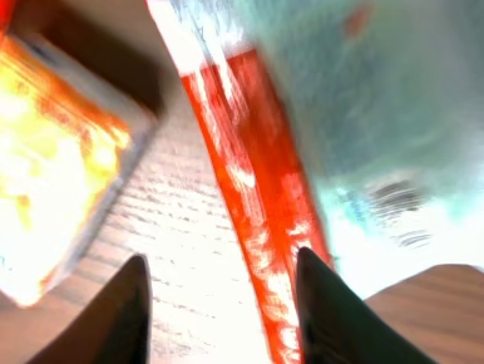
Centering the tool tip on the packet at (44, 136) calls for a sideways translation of 1.8 in to the left.
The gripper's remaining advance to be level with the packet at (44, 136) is 1.2 in.
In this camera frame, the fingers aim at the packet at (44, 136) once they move up.
